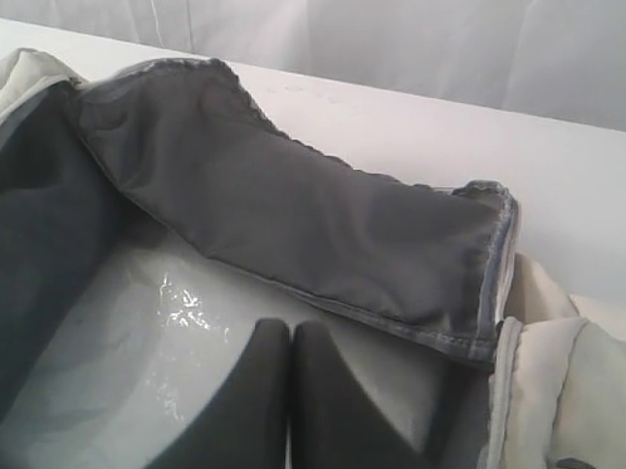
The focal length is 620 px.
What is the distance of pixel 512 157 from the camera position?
61.8cm

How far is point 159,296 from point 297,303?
9.4 cm

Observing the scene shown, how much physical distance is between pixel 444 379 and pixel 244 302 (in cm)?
13.5

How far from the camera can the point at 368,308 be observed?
36.7 centimetres

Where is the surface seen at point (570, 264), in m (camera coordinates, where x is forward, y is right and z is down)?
(0.531, 0.214, 0.025)

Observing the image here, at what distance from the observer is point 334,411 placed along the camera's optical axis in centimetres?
8.6

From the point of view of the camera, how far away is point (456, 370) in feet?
1.246

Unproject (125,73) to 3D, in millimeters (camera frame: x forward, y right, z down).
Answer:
(442, -137, -117)

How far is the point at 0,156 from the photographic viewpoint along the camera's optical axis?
0.361 m

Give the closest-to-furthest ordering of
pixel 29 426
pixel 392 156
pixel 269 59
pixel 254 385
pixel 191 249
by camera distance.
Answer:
pixel 254 385
pixel 29 426
pixel 191 249
pixel 392 156
pixel 269 59

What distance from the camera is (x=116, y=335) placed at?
1.304 ft

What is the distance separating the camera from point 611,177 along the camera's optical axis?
60.0 cm

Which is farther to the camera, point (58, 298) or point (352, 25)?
point (352, 25)

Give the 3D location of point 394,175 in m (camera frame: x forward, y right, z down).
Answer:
(0.597, 0.078, -0.057)

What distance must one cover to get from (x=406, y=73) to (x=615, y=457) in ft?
1.840

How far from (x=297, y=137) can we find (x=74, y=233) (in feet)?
0.971

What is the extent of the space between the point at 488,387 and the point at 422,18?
1.638ft

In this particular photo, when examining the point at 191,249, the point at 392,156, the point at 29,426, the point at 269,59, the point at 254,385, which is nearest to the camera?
the point at 254,385

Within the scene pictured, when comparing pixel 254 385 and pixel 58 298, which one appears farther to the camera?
pixel 58 298

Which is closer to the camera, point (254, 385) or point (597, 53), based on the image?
point (254, 385)

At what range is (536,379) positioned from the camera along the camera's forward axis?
28.1cm

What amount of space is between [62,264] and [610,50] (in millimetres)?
583

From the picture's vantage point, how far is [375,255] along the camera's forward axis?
400 mm
